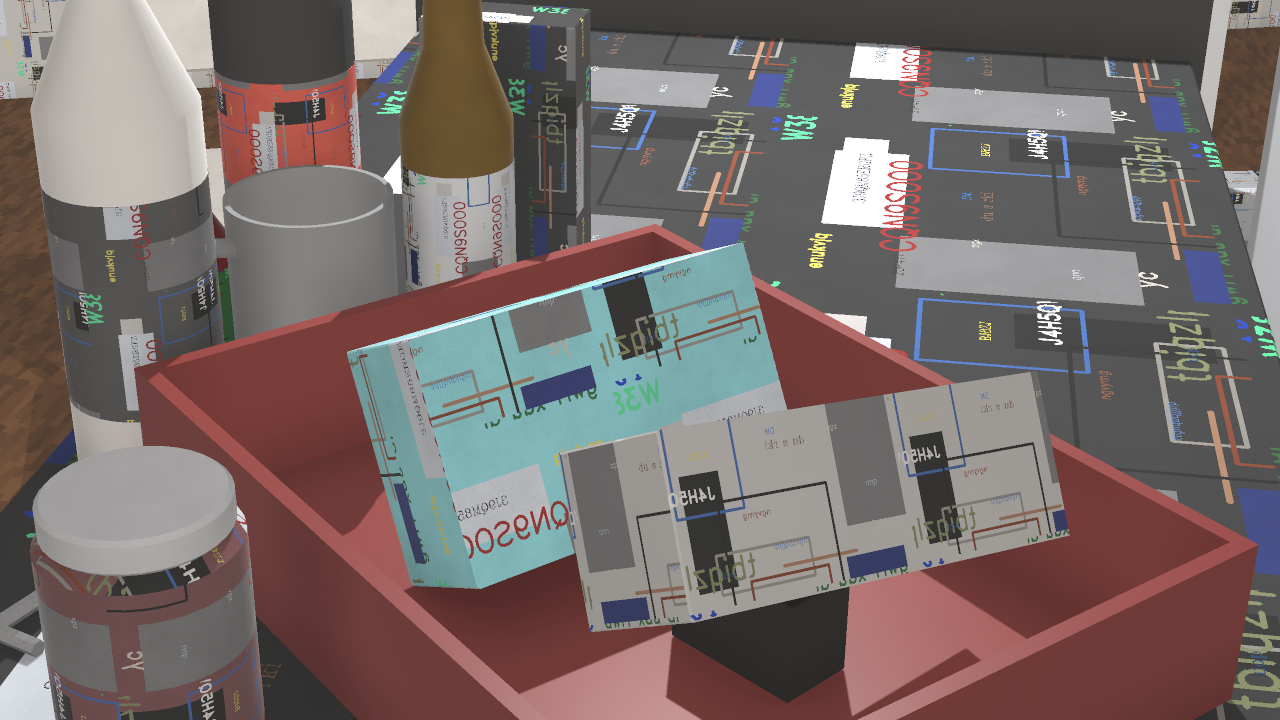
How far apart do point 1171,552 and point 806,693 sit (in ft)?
0.527

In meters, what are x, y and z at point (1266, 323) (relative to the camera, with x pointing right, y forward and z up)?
(0.362, 1.134, 0.021)

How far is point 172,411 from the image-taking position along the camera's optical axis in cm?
87.7

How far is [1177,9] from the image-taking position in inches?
61.06

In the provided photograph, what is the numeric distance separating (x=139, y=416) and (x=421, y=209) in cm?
18.8

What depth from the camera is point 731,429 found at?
2.310 feet

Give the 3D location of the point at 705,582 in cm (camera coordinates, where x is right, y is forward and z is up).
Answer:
(2.3, 68.6, -7.8)

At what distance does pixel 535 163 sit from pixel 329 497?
237 millimetres

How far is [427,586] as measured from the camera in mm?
862

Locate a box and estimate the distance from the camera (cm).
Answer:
(547,395), 84.4 cm

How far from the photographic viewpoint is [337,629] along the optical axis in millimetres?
784

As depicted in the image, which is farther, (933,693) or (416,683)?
(416,683)

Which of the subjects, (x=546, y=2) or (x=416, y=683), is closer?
(x=416, y=683)

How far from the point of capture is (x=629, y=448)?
0.699 metres

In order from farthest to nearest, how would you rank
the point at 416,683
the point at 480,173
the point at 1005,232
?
the point at 1005,232, the point at 480,173, the point at 416,683

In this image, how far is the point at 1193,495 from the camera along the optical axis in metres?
0.958

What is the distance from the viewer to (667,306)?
2.889 ft

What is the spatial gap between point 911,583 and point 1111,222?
46.8cm
